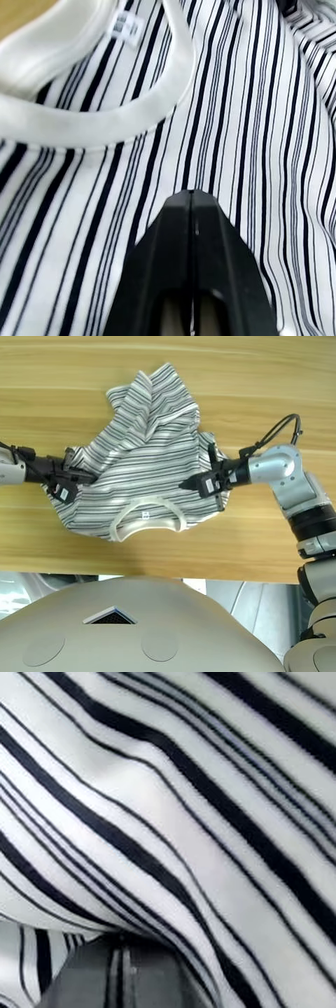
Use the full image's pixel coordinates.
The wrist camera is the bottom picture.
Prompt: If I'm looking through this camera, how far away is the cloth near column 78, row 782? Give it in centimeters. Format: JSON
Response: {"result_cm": 8.2}

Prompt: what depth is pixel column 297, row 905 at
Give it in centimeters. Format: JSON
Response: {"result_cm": 8.1}

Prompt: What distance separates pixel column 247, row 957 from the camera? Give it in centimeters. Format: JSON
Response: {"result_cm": 8.2}

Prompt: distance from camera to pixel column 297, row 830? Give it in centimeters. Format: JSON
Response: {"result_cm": 8.0}

